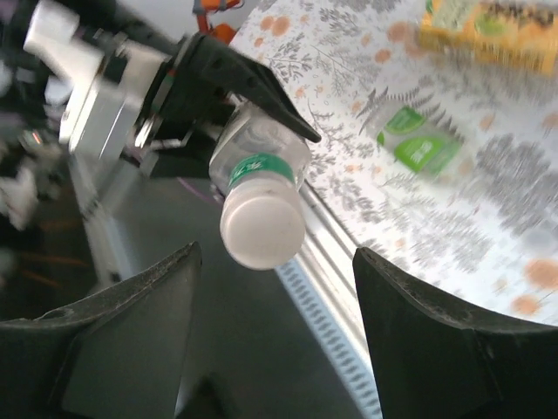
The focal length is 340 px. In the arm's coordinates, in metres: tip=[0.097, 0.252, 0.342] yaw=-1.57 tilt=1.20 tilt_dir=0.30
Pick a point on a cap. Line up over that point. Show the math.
Cap: at (262, 229)
Going straight down, the gripper lands at: (295, 254)
Gap right in the picture ~ -0.009 m
Gap up in the picture ~ 0.011 m
Picture right, in the arm's axes = (cos(yaw), sin(yaw)) = (cos(-1.57), sin(-1.57)) = (0.001, -1.000)
Picture up, in the arm's axes = (-sin(yaw), cos(yaw)) = (1.000, 0.001)
Move = gap right * picture right + gap up * picture up = -0.009 * (0.001, -1.000) + 0.011 * (1.000, 0.001) = (0.011, 0.009) m
New position = tip + move = (0.097, 0.252) + (0.011, 0.009) = (0.108, 0.261) m
Distance to move = sqrt(0.011**2 + 0.009**2) = 0.014 m
Lined up already (within 0.02 m)? 0.014 < 0.02, so yes
